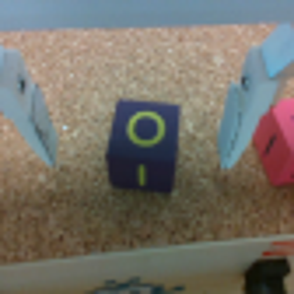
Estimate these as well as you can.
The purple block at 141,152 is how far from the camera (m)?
Looks like 0.177 m.
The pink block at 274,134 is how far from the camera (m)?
Looks like 0.191 m.
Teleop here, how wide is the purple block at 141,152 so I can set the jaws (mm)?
My estimate is 32 mm.
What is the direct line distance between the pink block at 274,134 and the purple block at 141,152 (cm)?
Around 7.0 cm, point to point.
